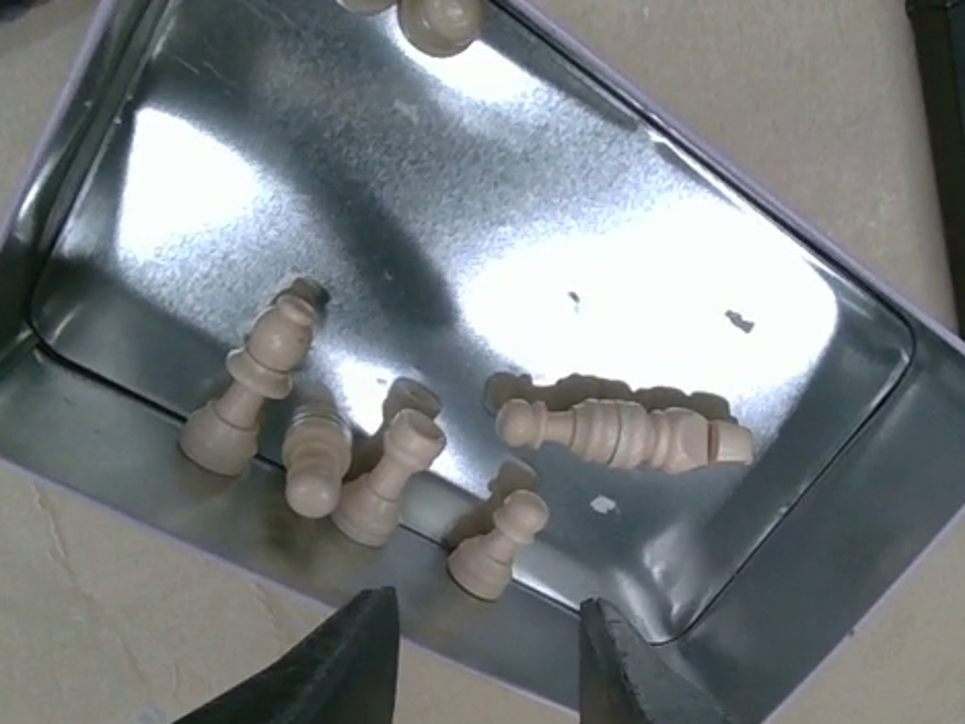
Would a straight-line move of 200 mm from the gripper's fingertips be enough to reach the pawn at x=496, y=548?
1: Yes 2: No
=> 1
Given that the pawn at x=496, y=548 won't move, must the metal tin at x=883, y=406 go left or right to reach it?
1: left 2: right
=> 1
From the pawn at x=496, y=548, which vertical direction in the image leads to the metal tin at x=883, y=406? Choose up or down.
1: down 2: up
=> 2
